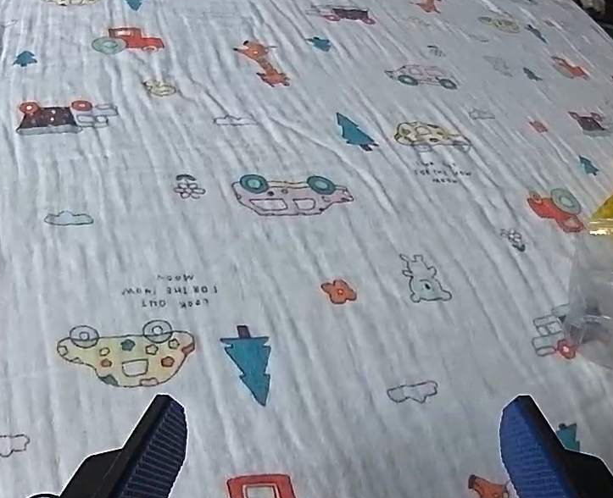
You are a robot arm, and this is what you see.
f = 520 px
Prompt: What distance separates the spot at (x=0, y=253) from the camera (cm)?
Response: The depth is 19.6 cm.

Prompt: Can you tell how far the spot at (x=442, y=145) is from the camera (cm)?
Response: I'd say 29.9 cm.

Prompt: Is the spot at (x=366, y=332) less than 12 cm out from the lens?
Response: no

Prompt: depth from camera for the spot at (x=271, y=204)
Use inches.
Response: Maybe 9.5 in.

